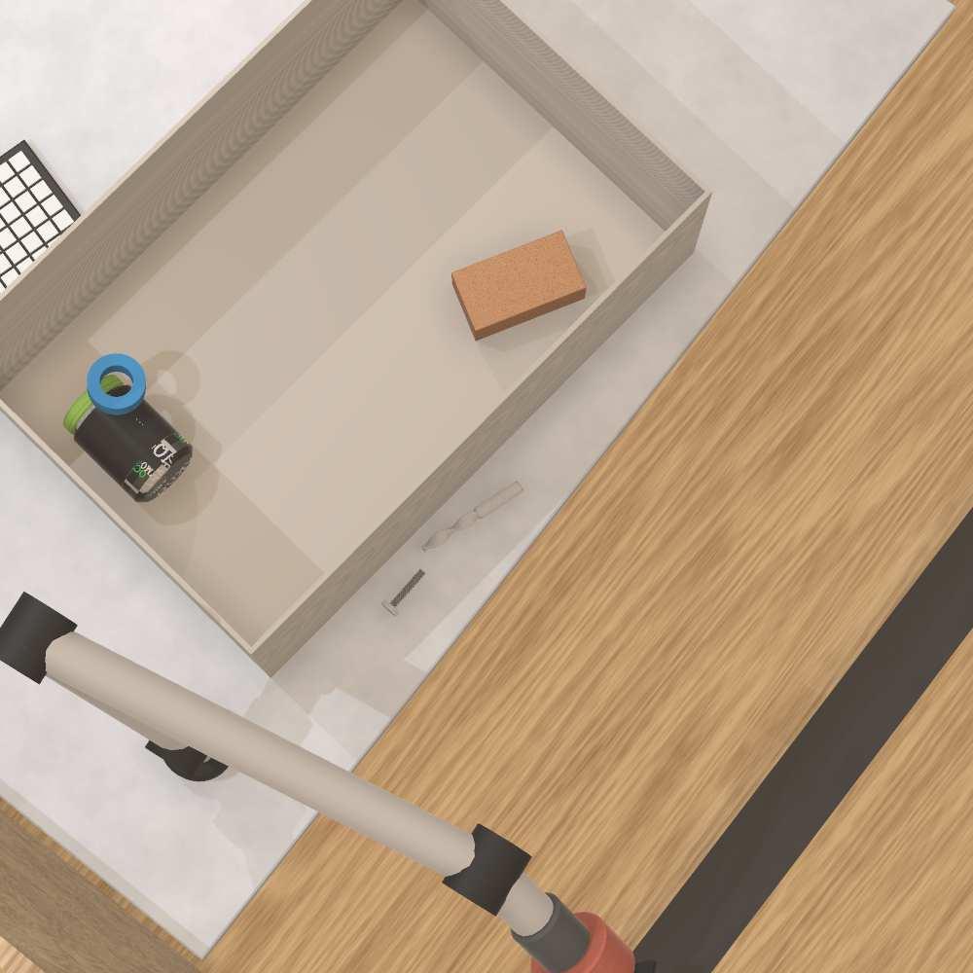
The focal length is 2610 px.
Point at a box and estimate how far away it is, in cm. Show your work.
Position in the image: (519, 285)
Opposite edges: (462, 307), (575, 263)
Apparent span = sqrt((575 - 462)**2 + (307 - 263)**2) = 121 px
Real span ~ 12.0 cm
Depth = focal length * real span / apparent span = 2610 * 12.0 / 121 = 258.8 cm
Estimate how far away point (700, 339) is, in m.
3.386
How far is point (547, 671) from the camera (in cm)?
331.3
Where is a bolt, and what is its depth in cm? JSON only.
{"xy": [403, 594], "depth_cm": 255.4}
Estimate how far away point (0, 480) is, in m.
2.585
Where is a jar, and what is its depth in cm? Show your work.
Position in the image: (129, 443)
Opposite edges: (82, 393), (172, 482)
Apparent span = sqrt((172 - 82)**2 + (482 - 393)**2) = 127 px
Real span ~ 12.2 cm
Depth = focal length * real span / apparent span = 2610 * 12.2 / 127 = 250.7 cm
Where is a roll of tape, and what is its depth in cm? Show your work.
Position in the image: (107, 368)
Opposite edges: (116, 353), (116, 414)
Apparent span = 414 - 353 = 61 px
Real span ~ 6.1 cm
Depth = focal length * real span / apparent span = 2610 * 6.1 / 61 = 261.0 cm
